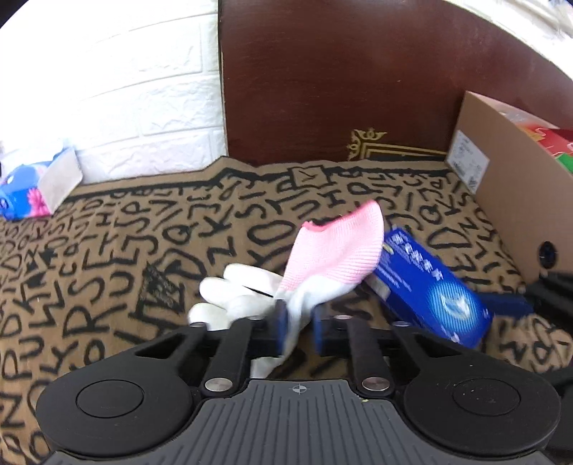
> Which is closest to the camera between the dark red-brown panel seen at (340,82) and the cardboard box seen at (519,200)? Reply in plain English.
Checking the dark red-brown panel seen at (340,82) against the cardboard box seen at (519,200), the one with less depth is the cardboard box.
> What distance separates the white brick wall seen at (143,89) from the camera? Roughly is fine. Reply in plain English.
Relative to the camera, the white brick wall seen at (143,89) sits at a depth of 25 cm.
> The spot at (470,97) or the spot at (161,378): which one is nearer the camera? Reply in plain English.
In the depth comparison of the spot at (470,97) and the spot at (161,378), the closer one is the spot at (161,378).
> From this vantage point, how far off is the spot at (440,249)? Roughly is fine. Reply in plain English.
In camera coordinates, the spot at (440,249) has a depth of 22 cm.
